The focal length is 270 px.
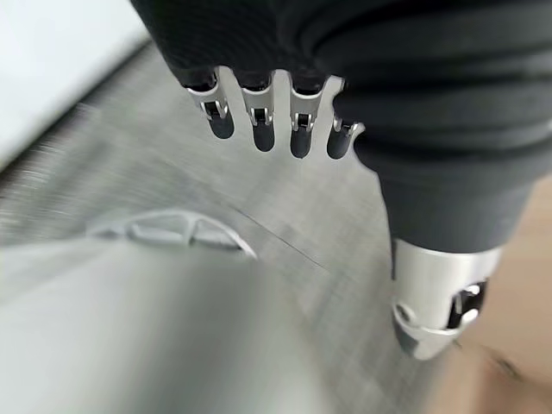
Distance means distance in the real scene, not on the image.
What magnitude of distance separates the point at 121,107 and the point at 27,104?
159mm

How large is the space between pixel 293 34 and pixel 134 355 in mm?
212

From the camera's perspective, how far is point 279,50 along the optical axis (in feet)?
0.230

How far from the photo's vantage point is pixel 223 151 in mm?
605

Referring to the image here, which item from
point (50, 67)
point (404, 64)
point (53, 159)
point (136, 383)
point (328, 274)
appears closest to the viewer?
point (404, 64)

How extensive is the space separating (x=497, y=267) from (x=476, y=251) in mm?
585

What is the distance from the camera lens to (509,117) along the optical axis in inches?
1.91

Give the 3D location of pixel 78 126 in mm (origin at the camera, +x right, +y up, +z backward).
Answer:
(-388, 180, -514)

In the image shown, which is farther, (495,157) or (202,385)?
(202,385)

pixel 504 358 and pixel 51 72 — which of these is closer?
pixel 51 72

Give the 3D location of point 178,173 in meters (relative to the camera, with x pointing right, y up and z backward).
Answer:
(-0.216, 0.099, -0.567)

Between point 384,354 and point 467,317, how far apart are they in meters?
0.714

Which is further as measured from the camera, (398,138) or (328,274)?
(328,274)

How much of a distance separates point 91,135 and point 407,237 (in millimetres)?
622

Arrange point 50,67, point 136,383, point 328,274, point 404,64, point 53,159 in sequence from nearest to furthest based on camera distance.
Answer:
1. point 404,64
2. point 136,383
3. point 50,67
4. point 53,159
5. point 328,274

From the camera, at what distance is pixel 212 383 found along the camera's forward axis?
0.182 m

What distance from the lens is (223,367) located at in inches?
7.69

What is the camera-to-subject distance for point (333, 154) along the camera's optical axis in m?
0.175

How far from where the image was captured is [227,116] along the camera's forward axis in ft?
0.535

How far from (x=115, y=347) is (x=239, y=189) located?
44.9 cm

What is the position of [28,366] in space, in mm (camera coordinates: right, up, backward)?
(-151, -88, -158)

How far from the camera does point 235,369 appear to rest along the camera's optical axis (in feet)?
0.643

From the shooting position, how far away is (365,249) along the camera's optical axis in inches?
27.82
